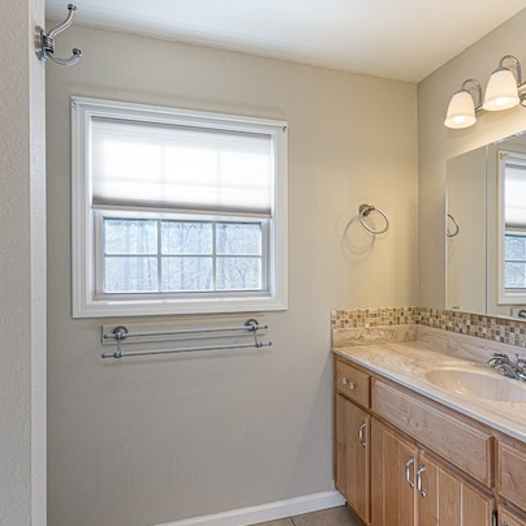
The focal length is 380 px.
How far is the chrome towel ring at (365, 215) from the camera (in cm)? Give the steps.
Edges: (373, 205), (373, 235)
True span ~ 18.1 cm
Span in the image = 235 - 205 = 30 px
Depth = focal length * true span / span in the image = 380 * 18.1 / 30 = 229.3 cm
